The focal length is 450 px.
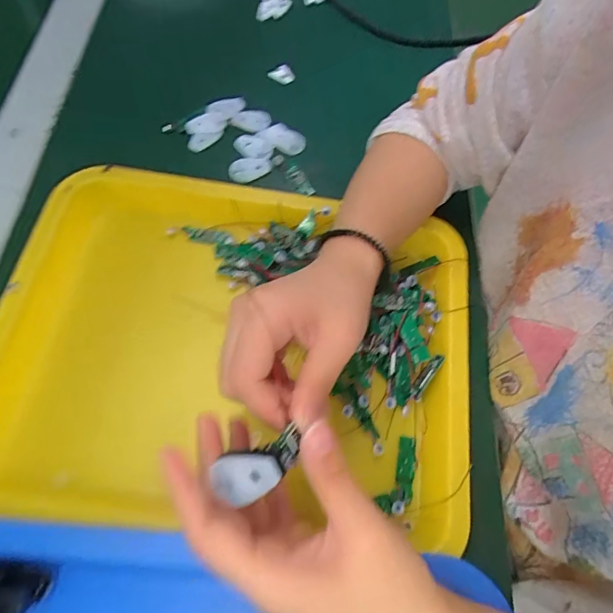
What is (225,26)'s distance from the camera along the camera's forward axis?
763 mm

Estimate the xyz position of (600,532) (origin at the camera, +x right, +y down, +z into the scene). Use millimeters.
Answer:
(170, 131, 254)

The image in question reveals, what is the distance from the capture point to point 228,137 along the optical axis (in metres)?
0.427

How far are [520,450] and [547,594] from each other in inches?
3.96

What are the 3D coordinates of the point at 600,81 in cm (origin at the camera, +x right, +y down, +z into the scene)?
(14.9, -11.4, 22.3)

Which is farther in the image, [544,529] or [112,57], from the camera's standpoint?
[112,57]

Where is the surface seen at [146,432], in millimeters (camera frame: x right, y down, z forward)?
(-114, 90, 322)

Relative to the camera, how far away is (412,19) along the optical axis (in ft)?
2.333

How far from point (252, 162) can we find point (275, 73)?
0.410ft

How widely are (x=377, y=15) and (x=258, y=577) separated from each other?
743 mm

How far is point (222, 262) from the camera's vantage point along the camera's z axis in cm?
37.3

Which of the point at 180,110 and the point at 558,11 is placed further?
the point at 180,110

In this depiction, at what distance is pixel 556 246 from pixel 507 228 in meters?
0.068

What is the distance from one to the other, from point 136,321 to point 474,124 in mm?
284

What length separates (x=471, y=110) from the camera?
0.301 metres

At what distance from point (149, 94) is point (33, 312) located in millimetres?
638

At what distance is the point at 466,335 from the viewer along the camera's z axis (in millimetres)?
325

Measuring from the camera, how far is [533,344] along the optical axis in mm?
289

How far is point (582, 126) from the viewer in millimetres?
237

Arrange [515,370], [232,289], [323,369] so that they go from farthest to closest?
[232,289]
[515,370]
[323,369]

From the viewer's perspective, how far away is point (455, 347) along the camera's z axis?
321 mm

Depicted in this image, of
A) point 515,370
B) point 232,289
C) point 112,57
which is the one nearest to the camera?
point 515,370
